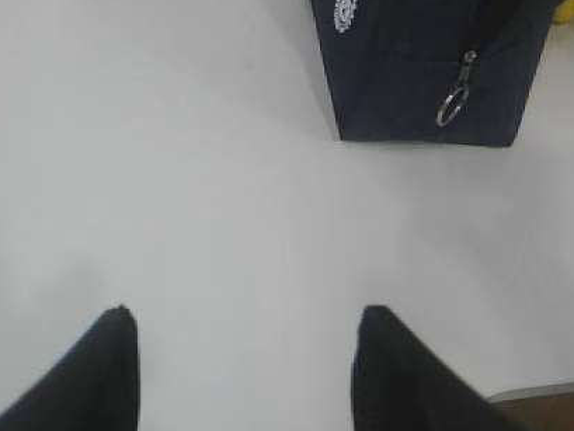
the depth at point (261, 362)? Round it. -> Around 38 cm.
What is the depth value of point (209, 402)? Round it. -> 36 cm.
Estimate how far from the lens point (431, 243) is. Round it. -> Estimated at 43 cm.
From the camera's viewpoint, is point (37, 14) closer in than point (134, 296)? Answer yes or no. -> No.
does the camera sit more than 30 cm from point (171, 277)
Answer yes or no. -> Yes.
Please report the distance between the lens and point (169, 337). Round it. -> Depth: 38 cm.
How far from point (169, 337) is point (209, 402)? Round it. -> roughly 4 cm
